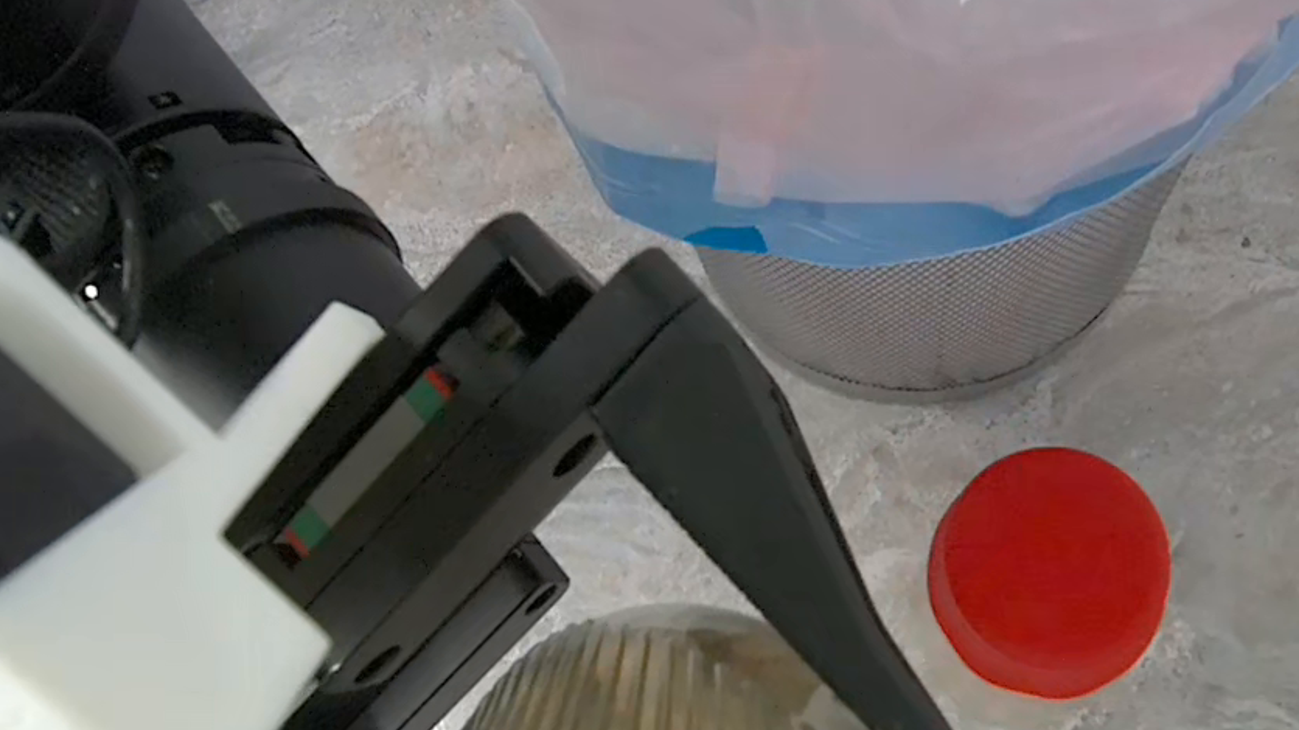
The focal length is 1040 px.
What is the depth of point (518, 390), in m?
0.133
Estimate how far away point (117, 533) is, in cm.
8.0
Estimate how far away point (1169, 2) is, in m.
0.208
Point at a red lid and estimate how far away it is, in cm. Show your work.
Pixel: (1046, 561)
Edges: (1020, 689), (1079, 451)
Span in pixels = sqrt((1079 - 1020)**2 + (689 - 451)**2) = 245 px
True span ~ 7.1 cm
Depth = focal length * true span / span in pixels = 1040 * 7.1 / 245 = 30.1 cm
